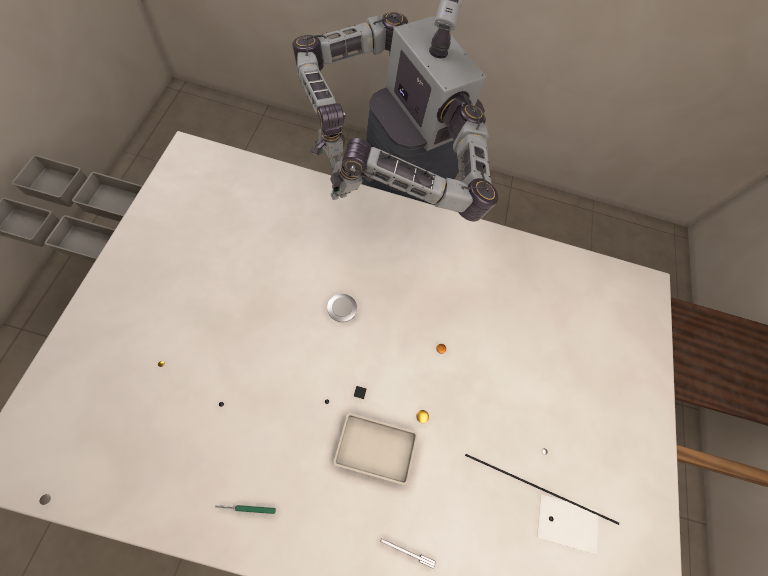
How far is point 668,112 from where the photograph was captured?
7.132 ft

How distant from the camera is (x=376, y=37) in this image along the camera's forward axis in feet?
5.02

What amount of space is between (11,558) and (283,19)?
2891 mm

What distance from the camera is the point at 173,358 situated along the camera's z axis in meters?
1.38

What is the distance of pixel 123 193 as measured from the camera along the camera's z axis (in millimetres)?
1844

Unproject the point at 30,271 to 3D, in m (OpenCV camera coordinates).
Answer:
(-1.885, -0.088, 2.162)

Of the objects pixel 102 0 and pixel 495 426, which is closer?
pixel 495 426

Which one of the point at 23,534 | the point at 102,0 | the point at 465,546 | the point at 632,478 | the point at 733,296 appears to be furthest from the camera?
the point at 733,296

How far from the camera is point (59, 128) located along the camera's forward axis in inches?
82.26

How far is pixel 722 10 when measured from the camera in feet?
5.64

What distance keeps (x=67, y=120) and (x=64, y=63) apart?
27.1cm

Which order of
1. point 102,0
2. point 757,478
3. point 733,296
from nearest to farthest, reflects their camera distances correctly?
point 757,478
point 102,0
point 733,296

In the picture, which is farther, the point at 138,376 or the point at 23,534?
the point at 23,534

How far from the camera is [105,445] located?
1.25 meters

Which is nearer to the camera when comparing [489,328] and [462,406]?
[462,406]

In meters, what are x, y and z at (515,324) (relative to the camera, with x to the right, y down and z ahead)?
(0.512, 0.142, 1.577)

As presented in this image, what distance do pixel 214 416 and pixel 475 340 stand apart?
0.95 m

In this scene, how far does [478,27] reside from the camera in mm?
2032

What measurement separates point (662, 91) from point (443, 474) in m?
2.17

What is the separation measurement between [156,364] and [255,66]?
2.08 meters

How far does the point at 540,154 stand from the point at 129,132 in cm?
265.1

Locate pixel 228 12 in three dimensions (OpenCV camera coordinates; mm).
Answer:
(-884, -1567, 2305)

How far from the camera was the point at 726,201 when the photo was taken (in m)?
2.60
